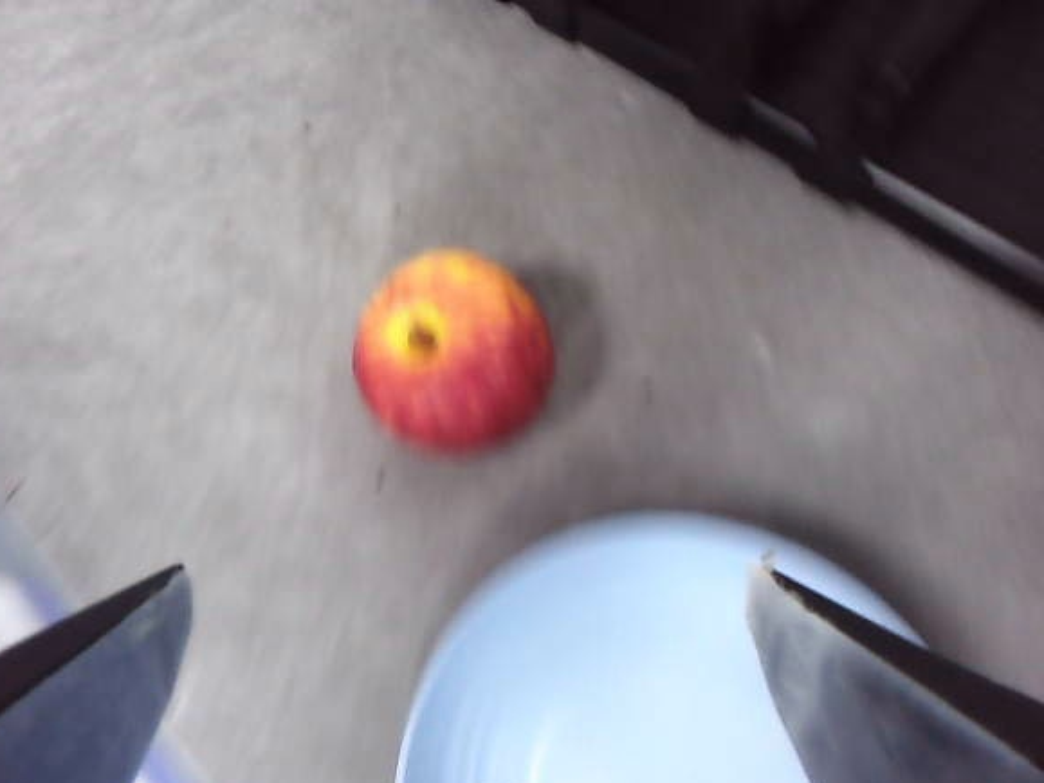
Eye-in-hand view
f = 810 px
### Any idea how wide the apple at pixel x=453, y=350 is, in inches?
I'd put it at 3.1in.

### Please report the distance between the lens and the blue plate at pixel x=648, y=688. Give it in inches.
Close to 12.0in.

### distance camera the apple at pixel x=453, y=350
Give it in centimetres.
Its depth is about 28.6cm.

